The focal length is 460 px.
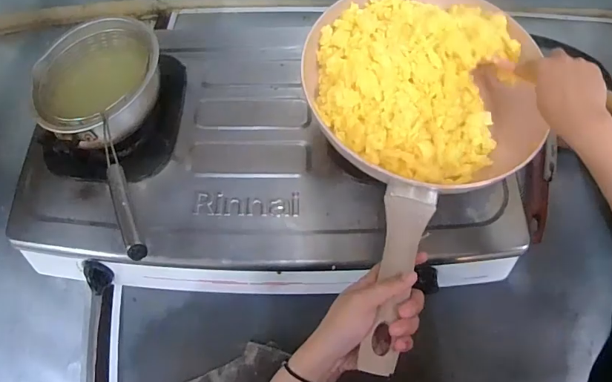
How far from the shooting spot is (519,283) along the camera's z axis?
59.8 cm

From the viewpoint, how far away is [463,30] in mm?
520

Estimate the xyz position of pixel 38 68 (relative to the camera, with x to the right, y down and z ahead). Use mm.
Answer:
(-379, -146, 544)

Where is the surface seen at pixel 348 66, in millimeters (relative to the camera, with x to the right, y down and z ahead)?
(50, -147, 528)

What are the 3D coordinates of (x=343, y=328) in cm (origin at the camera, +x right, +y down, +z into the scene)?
(2.7, 11.5, 36.7)

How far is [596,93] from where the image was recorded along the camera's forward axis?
354 mm

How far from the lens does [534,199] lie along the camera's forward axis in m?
0.600

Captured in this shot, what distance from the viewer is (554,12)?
81.8 cm

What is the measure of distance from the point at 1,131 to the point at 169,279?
516 mm

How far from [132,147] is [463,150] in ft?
1.427

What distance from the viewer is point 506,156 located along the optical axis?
509 mm

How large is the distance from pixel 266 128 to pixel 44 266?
386mm

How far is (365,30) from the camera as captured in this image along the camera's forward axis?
1.769 feet

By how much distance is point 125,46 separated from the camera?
600 millimetres

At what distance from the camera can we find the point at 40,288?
62.1 cm
